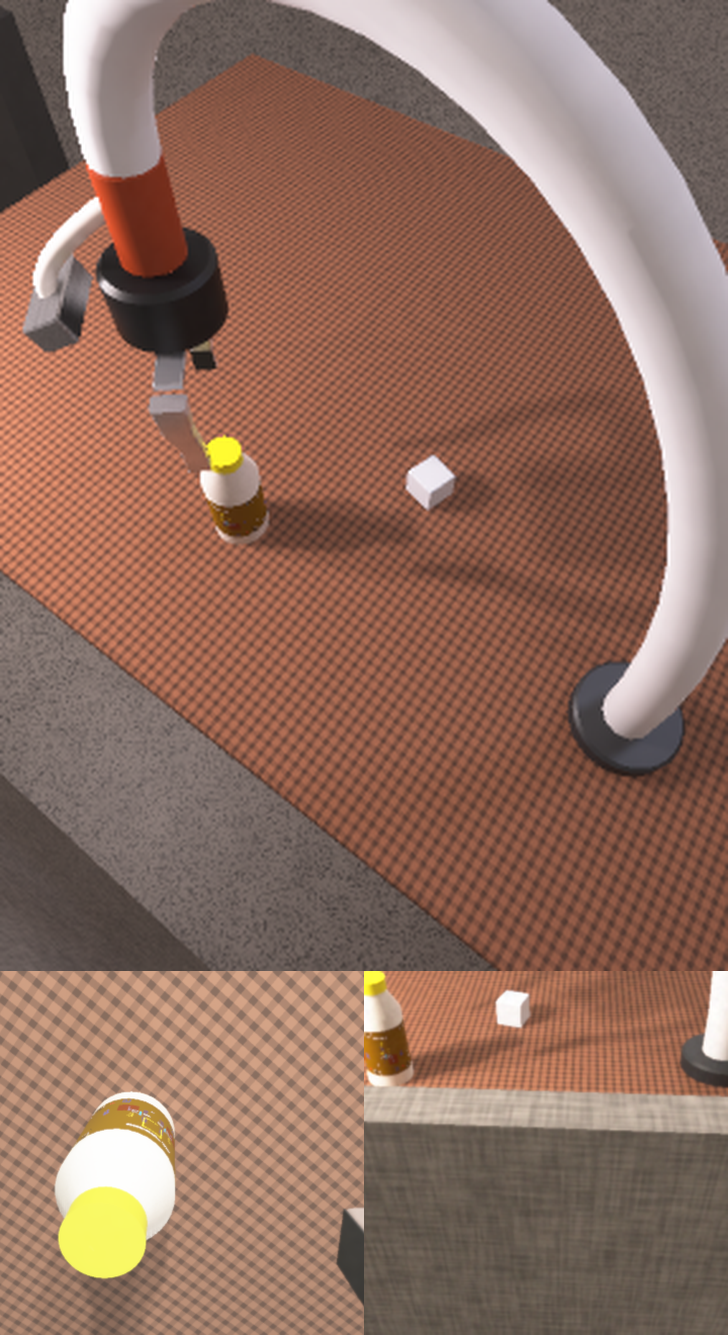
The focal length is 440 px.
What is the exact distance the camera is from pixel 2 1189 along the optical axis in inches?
10.80

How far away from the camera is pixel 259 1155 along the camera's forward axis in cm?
27.0

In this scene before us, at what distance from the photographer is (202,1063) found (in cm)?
24.9

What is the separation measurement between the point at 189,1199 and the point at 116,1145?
0.113m

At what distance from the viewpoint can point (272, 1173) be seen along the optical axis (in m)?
0.274

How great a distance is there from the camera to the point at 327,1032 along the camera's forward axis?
0.802 feet

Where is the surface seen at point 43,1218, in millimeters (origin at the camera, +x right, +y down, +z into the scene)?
(-88, 42, 282)

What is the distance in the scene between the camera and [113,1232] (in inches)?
5.95

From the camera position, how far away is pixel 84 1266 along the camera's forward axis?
156 mm

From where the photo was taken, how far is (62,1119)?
0.259 meters

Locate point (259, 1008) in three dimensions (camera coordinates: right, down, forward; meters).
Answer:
(0.041, -0.077, 0.240)

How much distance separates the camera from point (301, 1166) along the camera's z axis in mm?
273

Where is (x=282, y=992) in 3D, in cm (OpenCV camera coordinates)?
(5.3, -8.5, 23.7)
